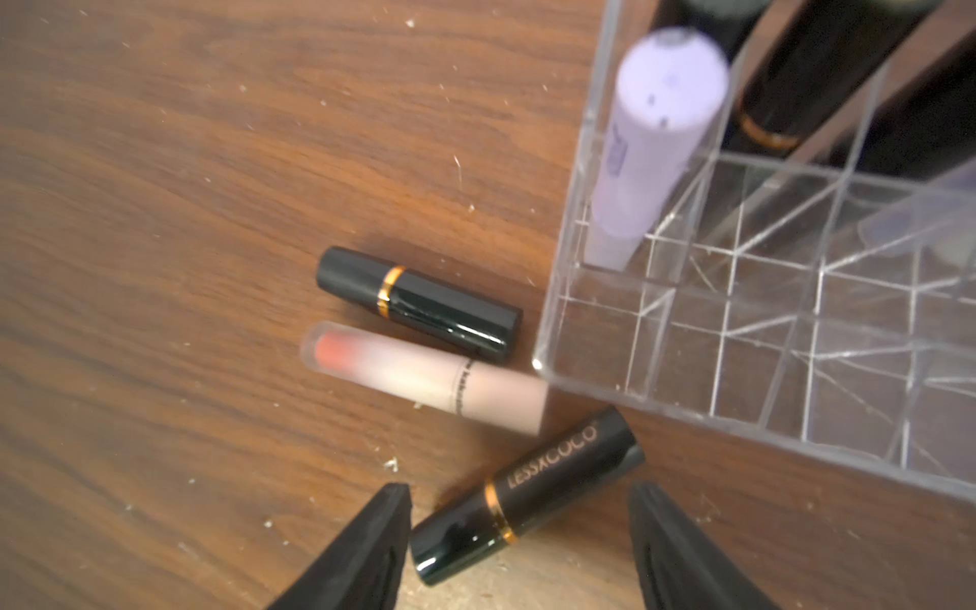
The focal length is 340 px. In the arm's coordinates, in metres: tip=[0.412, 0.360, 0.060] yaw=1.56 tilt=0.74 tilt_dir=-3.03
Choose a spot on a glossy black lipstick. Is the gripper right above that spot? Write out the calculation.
Glossy black lipstick: at (527, 497)
Spot straight below the gripper: (511, 488)
Gap right in the image ≈ 0.005 m
Gap up in the image ≈ -0.003 m
Image right, in the arm's axes = (cos(yaw), sin(yaw)) = (cos(1.56), sin(1.56)) = (0.011, 1.000)
Image up, in the arm's axes = (-sin(yaw), cos(yaw)) = (-1.000, 0.011)
Move = gap right × image right + gap up × image up = 0.005 × (0.011, 1.000) + (-0.003) × (-1.000, 0.011) = (0.003, 0.005) m
Target = tip + move = (0.412, 0.360) + (0.003, 0.005) = (0.415, 0.365) m
Length of the move = √(0.003² + 0.005²) = 0.006 m
Lined up (within 0.02 m)? 0.006 < 0.02, so yes
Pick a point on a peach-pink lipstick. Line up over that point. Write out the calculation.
Peach-pink lipstick: at (428, 375)
Spot straight below the gripper: (511, 488)
Gap right in the image ≈ -0.030 m
Gap up in the image ≈ 0.033 m
Image right, in the arm's axes = (cos(yaw), sin(yaw)) = (cos(1.56), sin(1.56)) = (0.011, 1.000)
Image up, in the arm's axes = (-sin(yaw), cos(yaw)) = (-1.000, 0.011)
Move = gap right × image right + gap up × image up = -0.030 × (0.011, 1.000) + 0.033 × (-1.000, 0.011) = (-0.033, -0.030) m
Target = tip + move = (0.412, 0.360) + (-0.033, -0.030) = (0.379, 0.330) m
Length of the move = √((-0.033)² + (-0.030)²) = 0.045 m
Lined up before the move (within 0.02 m)? 0.045 ≥ 0.02, so no
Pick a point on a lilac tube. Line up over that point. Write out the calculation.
Lilac tube: at (654, 136)
Spot straight below the gripper: (511, 488)
Gap right in the image ≈ 0.032 m
Gap up in the image ≈ 0.069 m
Image right, in the arm's axes = (cos(yaw), sin(yaw)) = (cos(1.56), sin(1.56)) = (0.011, 1.000)
Image up, in the arm's axes = (-sin(yaw), cos(yaw)) = (-1.000, 0.011)
Move = gap right × image right + gap up × image up = 0.032 × (0.011, 1.000) + 0.069 × (-1.000, 0.011) = (-0.069, 0.033) m
Target = tip + move = (0.412, 0.360) + (-0.069, 0.033) = (0.343, 0.393) m
Length of the move = √((-0.069)² + 0.033²) = 0.076 m
Lined up before the move (within 0.02 m)? 0.076 ≥ 0.02, so no
